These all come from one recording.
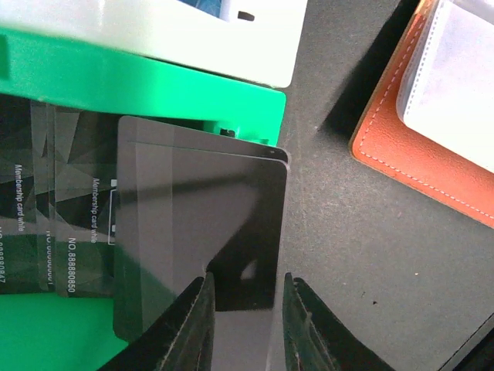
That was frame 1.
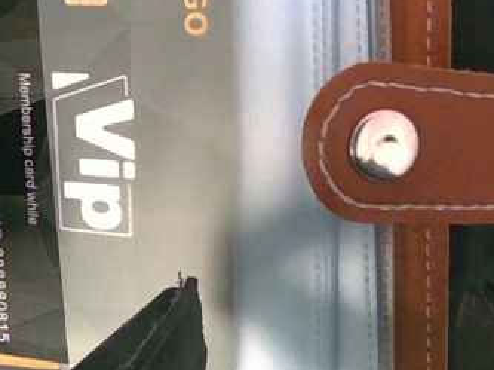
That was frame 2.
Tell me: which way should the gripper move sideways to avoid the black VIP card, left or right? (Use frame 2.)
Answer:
right
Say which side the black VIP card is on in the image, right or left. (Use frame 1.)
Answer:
left
